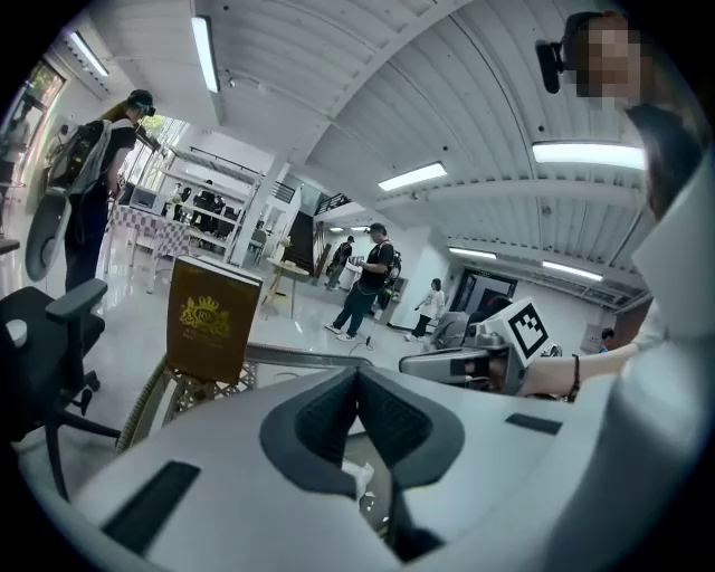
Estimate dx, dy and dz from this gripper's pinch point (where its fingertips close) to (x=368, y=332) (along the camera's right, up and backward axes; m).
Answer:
(0.221, -0.887, -3.141)

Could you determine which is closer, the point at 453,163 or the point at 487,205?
the point at 453,163

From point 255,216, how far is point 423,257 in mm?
3869

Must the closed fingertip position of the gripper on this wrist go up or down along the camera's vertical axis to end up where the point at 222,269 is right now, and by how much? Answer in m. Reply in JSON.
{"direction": "up", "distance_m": 0.081}

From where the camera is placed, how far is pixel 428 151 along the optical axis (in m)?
1.80

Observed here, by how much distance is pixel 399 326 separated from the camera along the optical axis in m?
4.31

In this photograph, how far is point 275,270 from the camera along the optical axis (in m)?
3.51

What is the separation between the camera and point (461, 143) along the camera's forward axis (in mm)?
1441

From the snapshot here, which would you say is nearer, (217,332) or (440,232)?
(217,332)

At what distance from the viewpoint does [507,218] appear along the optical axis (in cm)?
224.7

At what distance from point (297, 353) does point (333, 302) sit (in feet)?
11.73

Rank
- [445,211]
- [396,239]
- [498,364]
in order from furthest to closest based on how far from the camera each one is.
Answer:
[396,239]
[445,211]
[498,364]

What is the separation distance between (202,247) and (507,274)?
297.95 inches

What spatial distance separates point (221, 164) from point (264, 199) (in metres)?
1.00

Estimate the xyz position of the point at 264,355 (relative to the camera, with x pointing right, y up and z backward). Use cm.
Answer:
(-25.7, -19.8, -41.4)

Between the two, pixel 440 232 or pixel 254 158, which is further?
pixel 254 158

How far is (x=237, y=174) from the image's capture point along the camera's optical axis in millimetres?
2279

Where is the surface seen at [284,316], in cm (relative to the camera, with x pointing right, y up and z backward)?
(-103.7, -45.6, -228.4)

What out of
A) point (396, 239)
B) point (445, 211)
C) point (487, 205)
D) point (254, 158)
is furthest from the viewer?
point (254, 158)

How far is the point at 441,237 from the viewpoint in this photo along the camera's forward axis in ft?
13.39

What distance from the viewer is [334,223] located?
5591mm

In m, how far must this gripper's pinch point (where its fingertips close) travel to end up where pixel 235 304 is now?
0.25

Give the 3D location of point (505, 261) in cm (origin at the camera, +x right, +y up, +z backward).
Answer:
(374.2, 58.1, -339.4)

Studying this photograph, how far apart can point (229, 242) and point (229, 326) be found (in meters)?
2.85

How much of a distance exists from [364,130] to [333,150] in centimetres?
88.1

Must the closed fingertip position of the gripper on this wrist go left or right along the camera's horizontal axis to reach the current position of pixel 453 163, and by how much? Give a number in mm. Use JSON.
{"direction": "right", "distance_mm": 1304}

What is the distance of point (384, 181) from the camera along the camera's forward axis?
7.565 ft
